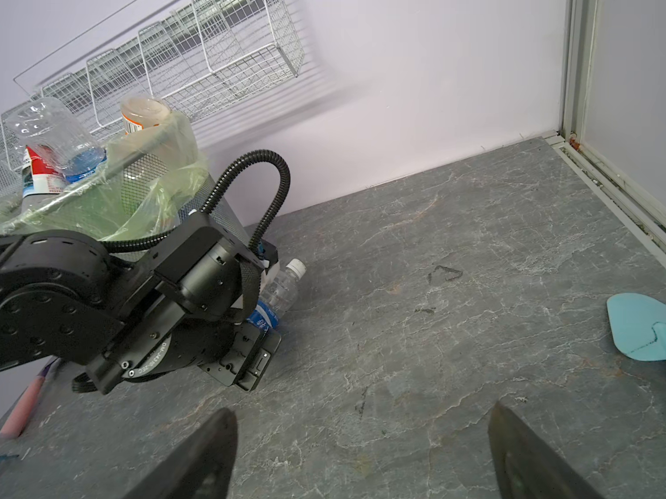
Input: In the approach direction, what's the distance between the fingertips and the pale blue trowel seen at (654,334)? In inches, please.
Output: Around 5.6 in forward.
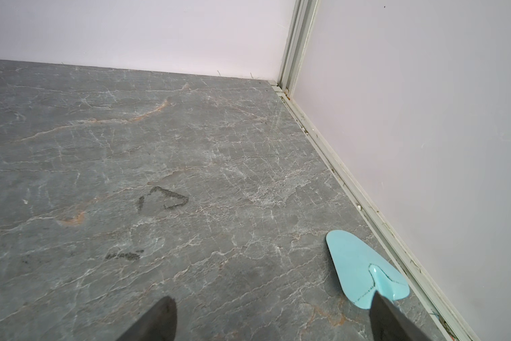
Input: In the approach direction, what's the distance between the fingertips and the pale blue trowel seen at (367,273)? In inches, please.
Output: Around 3.5 in forward.
